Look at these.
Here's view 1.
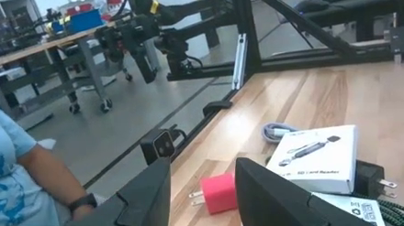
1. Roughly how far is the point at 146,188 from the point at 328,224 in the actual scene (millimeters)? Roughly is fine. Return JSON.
{"value_mm": 43}
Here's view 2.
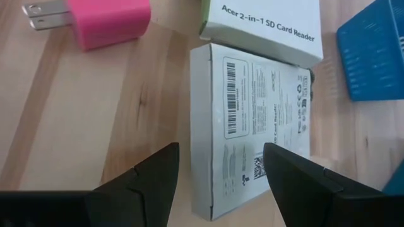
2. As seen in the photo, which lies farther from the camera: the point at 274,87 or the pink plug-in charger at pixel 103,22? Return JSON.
{"value": "point at 274,87"}
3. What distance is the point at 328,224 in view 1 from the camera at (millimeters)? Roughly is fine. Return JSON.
{"value_mm": 62}
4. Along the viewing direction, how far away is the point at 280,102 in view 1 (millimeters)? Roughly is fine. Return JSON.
{"value_mm": 600}
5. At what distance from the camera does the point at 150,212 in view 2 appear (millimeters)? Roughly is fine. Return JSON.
{"value_mm": 65}
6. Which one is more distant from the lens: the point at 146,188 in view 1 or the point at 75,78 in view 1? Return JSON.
{"value": "point at 75,78 in view 1"}
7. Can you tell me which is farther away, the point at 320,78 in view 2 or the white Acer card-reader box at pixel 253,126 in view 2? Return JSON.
{"value": "point at 320,78 in view 2"}
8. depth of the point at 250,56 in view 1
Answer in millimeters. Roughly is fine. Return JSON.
{"value_mm": 796}
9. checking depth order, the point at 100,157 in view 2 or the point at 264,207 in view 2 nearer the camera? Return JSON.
{"value": "point at 100,157 in view 2"}
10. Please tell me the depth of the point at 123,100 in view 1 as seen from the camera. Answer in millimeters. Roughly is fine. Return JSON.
{"value_mm": 3679}
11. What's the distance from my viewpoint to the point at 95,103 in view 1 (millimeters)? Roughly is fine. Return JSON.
{"value_mm": 3885}
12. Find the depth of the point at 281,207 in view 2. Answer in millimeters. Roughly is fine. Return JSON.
{"value_mm": 88}
